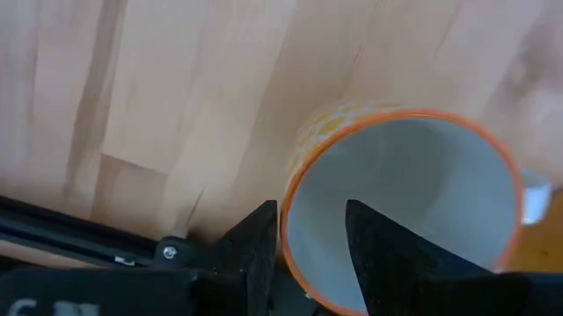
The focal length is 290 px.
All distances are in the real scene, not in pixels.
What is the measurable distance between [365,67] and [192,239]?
175 millimetres

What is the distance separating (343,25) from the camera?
6.80 inches

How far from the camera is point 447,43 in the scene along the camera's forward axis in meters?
0.178

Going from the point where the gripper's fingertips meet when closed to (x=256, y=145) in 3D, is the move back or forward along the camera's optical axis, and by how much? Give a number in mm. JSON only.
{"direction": "forward", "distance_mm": 86}

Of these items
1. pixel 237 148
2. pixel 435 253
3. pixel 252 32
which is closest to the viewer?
pixel 435 253

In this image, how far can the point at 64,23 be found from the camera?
167mm

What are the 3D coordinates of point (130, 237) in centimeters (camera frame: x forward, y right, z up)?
(21.1, -11.4, -5.7)

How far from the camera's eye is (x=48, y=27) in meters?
0.167

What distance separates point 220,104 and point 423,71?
0.133m

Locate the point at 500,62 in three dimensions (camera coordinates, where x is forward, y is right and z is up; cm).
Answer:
(18.2, 14.0, 6.4)

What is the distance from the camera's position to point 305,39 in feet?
0.573

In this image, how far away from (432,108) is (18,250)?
0.318 meters

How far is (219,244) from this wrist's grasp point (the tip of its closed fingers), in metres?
0.048

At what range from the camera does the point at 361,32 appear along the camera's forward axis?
0.174 metres

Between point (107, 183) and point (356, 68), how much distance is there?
18.8 cm

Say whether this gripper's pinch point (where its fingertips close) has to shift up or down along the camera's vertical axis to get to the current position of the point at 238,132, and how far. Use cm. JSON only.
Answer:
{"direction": "up", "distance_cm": 3.8}

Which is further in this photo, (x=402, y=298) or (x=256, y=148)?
(x=256, y=148)

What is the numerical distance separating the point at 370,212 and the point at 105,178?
188mm

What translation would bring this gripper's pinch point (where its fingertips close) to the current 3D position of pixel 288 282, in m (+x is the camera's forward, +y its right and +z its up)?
(0.101, -0.007, -0.071)

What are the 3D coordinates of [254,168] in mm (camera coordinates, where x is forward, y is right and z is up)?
(201, -21, -6)

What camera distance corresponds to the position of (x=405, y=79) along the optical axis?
184 millimetres

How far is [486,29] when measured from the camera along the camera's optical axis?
6.91 inches

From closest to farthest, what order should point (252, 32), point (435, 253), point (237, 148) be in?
point (435, 253) < point (252, 32) < point (237, 148)

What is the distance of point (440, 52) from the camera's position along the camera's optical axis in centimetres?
17.9

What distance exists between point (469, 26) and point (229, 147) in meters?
0.171

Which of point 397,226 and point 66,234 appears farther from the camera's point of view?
point 66,234

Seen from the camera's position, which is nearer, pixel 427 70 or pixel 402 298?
pixel 402 298
